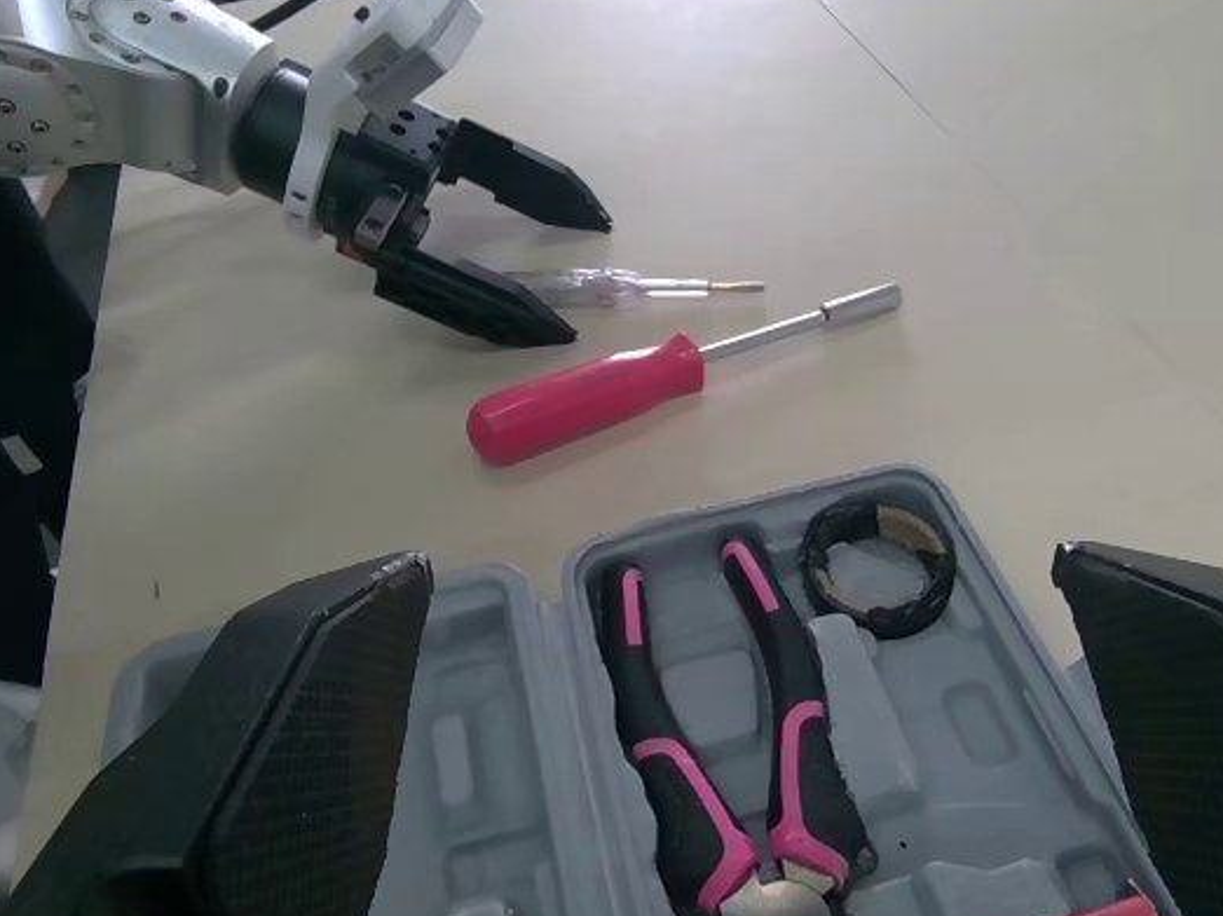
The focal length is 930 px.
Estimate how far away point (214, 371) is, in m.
0.379
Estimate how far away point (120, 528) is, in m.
0.331
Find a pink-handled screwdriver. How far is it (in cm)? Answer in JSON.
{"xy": [528, 418], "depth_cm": 32.0}
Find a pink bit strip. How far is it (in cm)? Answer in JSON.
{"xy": [741, 858], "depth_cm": 21.6}
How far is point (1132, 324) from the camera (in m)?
0.349
